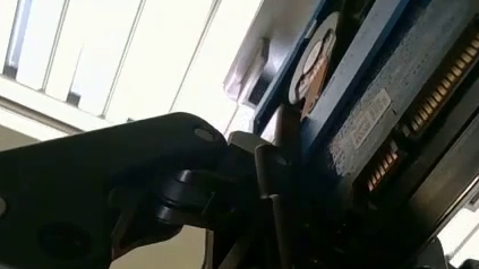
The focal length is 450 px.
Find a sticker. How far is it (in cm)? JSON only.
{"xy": [378, 106], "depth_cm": 11.4}
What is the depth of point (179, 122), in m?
0.109
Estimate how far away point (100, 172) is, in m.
0.084
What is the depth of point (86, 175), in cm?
8.2
